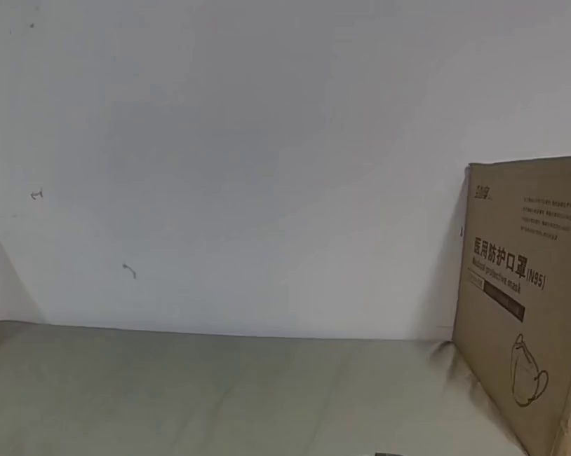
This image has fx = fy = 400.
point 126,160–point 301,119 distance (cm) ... 49.0
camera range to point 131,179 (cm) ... 107.7
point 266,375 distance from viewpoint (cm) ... 82.7
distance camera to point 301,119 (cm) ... 101.4
